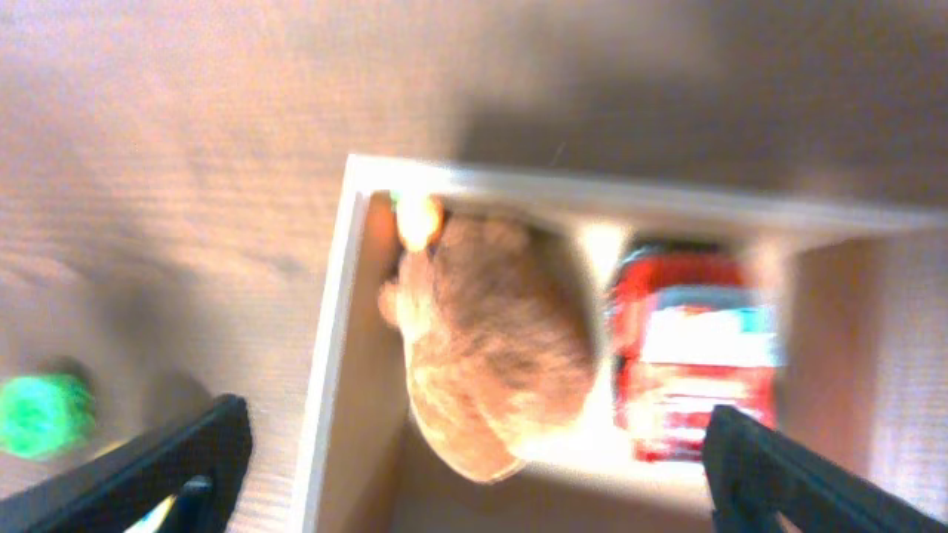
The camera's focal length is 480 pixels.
- gripper cam: up or down to line up with the container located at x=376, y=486?
- down
- how far is the brown plush toy off the gripper centerline, left or right?
- right by 1.0 cm
- Teleop check — nudging the hand 7 cm forward, would it still be short of the container?
- yep
- In image terms, is the container left of the end effector?
- yep
